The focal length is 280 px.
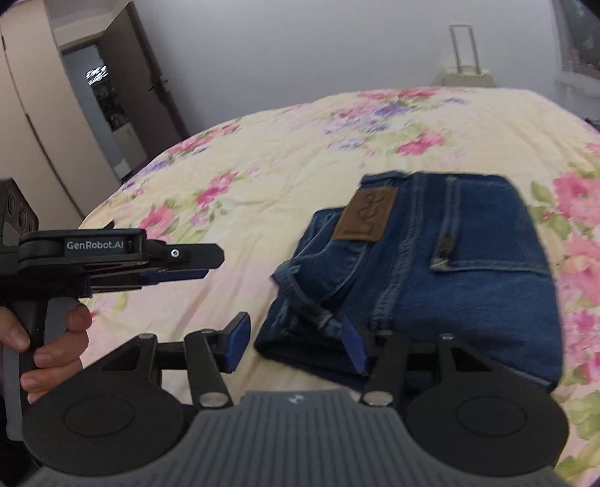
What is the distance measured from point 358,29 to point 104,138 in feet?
12.213

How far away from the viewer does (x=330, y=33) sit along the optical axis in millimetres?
1524

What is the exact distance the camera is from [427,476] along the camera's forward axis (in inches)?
1.27

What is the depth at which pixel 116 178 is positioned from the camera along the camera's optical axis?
1773mm

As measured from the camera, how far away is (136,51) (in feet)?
5.693

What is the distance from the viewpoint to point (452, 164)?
37.7 cm

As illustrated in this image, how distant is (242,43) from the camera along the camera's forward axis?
1759mm

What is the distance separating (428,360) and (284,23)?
2273 millimetres

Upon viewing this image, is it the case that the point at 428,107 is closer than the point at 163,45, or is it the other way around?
the point at 428,107

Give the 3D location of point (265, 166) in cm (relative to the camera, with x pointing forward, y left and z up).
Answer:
(58.5, 6.7, 18.6)

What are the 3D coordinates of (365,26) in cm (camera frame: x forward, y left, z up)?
(141.0, -46.7, 153.7)

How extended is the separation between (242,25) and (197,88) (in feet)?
2.546

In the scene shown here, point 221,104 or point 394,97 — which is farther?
point 221,104

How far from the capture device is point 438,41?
4.209 ft

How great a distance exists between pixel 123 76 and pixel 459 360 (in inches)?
126.11

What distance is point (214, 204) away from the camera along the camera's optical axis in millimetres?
519

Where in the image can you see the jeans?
(468, 281)

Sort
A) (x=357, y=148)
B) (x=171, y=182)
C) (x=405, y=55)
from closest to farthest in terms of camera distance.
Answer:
(x=357, y=148) < (x=171, y=182) < (x=405, y=55)
